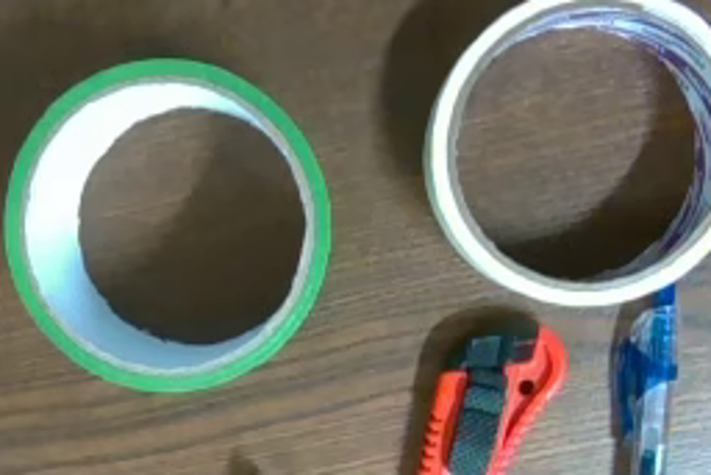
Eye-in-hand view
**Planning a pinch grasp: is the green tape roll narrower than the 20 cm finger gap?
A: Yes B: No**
A

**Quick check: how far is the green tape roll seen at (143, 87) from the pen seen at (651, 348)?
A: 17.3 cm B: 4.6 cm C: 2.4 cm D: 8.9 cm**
A

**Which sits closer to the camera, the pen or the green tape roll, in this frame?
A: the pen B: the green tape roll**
B

